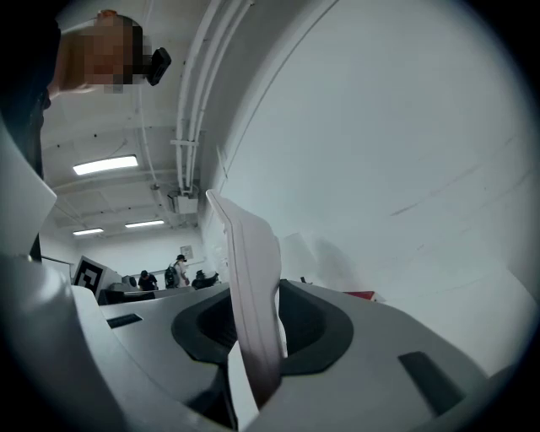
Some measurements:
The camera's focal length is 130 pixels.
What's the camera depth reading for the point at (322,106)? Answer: Looks like 17.6 in.
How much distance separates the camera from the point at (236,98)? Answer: 46.7 in, roughly.
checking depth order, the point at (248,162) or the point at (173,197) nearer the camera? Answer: The nearer one is the point at (248,162).
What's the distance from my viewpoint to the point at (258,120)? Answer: The depth is 33.9 in.
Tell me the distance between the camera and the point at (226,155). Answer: 59.9 in from the camera.
